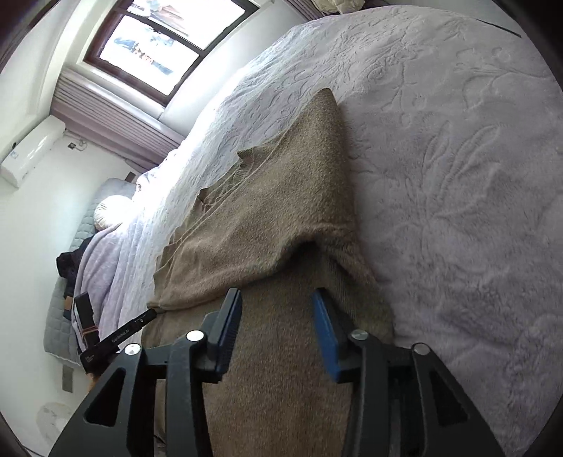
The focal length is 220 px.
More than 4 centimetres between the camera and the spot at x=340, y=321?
yes
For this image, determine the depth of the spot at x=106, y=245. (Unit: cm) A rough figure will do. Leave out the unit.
98
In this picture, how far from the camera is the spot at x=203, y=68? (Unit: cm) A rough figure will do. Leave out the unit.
140
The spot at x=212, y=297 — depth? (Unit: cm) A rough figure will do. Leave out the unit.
20
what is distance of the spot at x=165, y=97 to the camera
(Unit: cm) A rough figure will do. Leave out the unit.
170
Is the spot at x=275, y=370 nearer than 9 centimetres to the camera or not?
no
